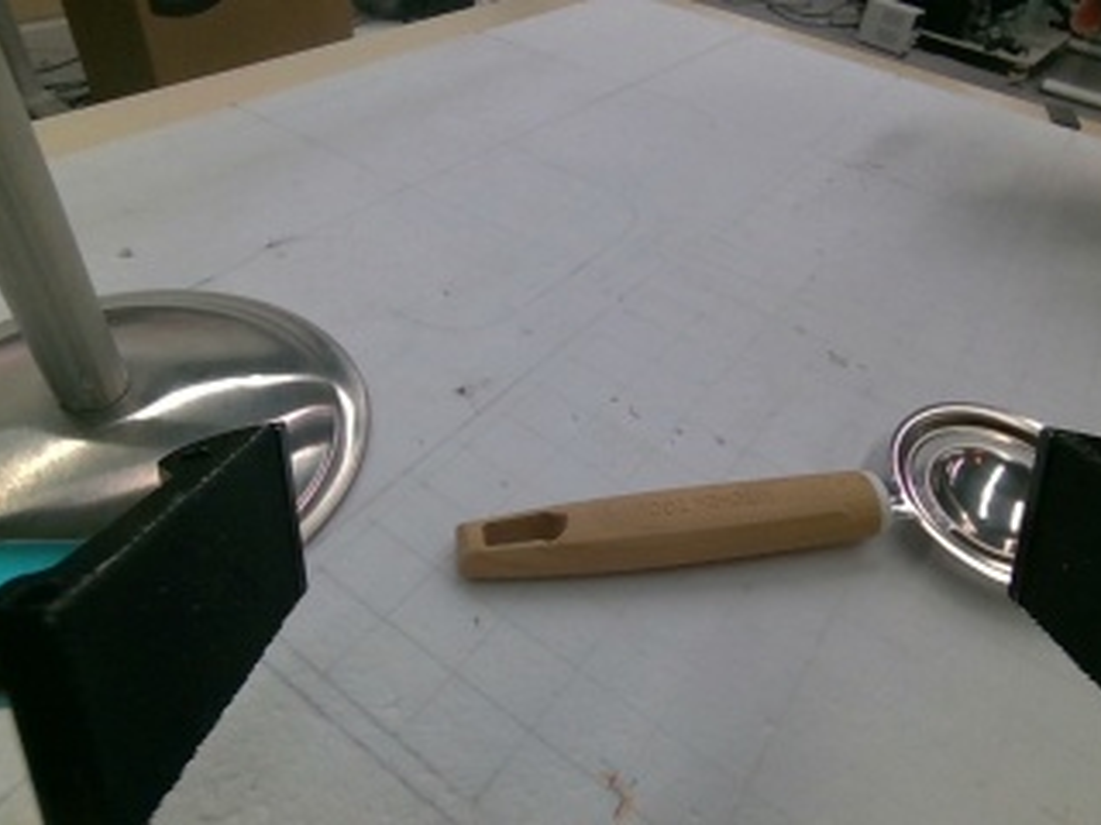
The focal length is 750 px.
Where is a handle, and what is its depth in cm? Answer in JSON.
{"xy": [669, 527], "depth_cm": 20.5}
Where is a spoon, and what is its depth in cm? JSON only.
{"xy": [965, 445], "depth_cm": 24.9}
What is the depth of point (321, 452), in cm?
22.7
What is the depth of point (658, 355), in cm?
28.5
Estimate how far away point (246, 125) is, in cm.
39.0
